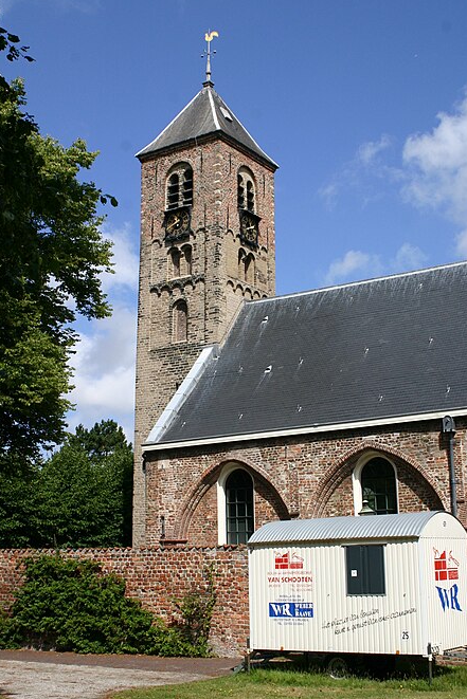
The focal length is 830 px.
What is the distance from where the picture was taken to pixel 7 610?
1884cm

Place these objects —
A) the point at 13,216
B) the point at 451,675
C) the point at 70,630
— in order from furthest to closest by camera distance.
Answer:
the point at 70,630 > the point at 451,675 > the point at 13,216

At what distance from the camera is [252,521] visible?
22.8 meters

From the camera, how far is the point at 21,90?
2159 cm

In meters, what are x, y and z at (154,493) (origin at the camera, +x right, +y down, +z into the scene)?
(-2.30, 4.17, 24.16)

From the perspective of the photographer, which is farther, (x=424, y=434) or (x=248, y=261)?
(x=248, y=261)

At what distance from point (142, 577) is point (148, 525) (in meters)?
6.40

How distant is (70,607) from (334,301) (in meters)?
12.6

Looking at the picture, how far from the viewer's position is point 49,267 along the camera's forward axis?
9.15m

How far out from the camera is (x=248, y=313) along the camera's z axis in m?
28.2

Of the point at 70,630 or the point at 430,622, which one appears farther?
the point at 70,630

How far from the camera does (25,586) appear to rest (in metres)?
18.5

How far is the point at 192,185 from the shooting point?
2976cm

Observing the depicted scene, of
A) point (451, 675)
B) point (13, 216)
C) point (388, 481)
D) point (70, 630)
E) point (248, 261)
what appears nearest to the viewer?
point (13, 216)

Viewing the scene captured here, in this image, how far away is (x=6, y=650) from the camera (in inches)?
715

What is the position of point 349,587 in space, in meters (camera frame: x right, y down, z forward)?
(1.85, 3.79, 13.28)

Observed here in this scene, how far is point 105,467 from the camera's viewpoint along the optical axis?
34353mm

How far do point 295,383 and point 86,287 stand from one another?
21.3ft

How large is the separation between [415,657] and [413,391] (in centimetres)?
859

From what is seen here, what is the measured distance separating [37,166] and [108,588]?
1178 cm

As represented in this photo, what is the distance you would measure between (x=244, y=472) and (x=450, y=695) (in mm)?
12421

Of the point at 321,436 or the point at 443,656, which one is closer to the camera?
the point at 443,656

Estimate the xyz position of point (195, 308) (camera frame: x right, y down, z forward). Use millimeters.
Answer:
(-1283, -1391, 28108)
